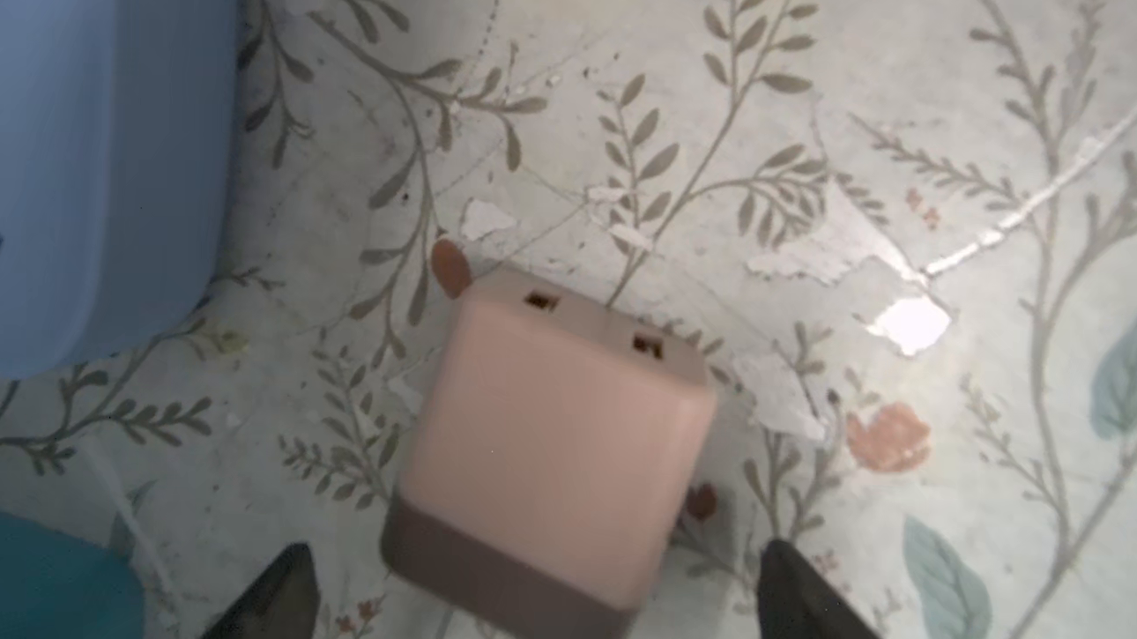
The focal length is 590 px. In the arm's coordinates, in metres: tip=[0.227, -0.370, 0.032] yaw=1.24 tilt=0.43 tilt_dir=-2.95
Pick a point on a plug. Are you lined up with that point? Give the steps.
Plug: pixel (553, 433)
Spot straight below the gripper: (530, 581)
Offset right in the picture ≈ 0.004 m
Offset up in the picture ≈ 0.025 m
Picture right, in the arm's axes = (cos(yaw), sin(yaw)) = (cos(1.24), sin(1.24)) = (0.325, 0.946)
Picture up, in the arm's axes = (-sin(yaw), cos(yaw)) = (-0.946, 0.325)
Move = offset right * picture right + offset up * picture up = 0.004 * (0.325, 0.946) + 0.025 * (-0.946, 0.325) = (-0.022, 0.012) m
Goal = tip + move = (0.227, -0.370) + (-0.022, 0.012) = (0.205, -0.358) m
Distance to move = sqrt((-0.022)^2 + 0.012^2) = 0.025 m
Lined up (within 0.02 m)? 0.025 >= 0.02, so no
